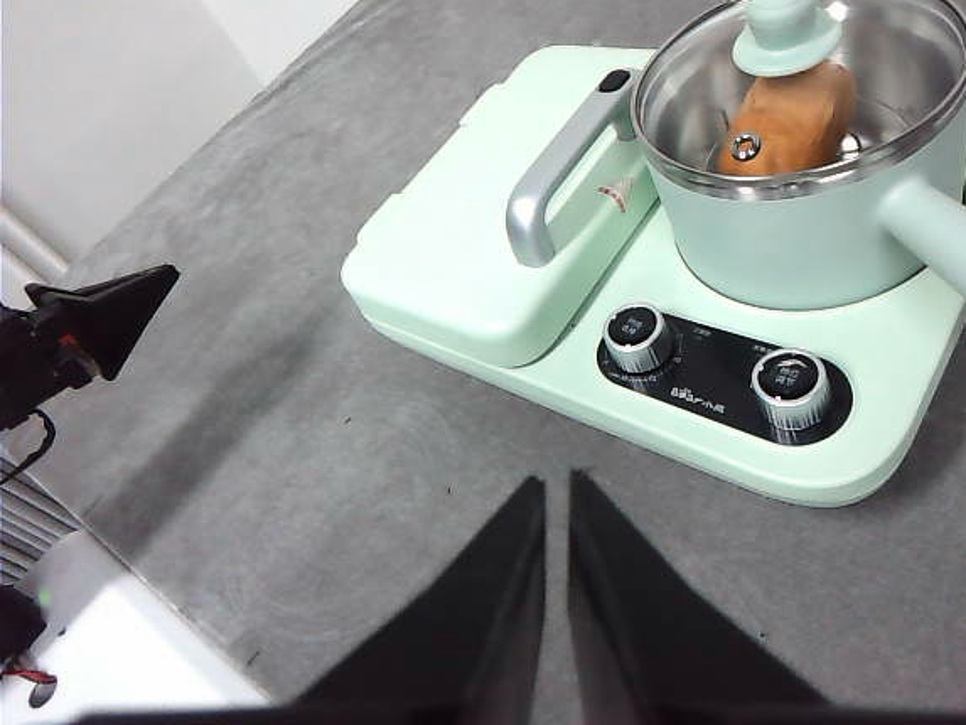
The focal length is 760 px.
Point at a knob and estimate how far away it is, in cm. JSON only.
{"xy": [638, 338], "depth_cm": 39.1}
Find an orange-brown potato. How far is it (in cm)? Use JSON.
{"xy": [799, 113], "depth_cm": 36.1}
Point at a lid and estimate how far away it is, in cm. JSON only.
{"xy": [904, 42], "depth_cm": 37.3}
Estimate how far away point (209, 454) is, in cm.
55.9
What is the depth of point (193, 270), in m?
0.726
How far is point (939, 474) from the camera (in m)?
0.369
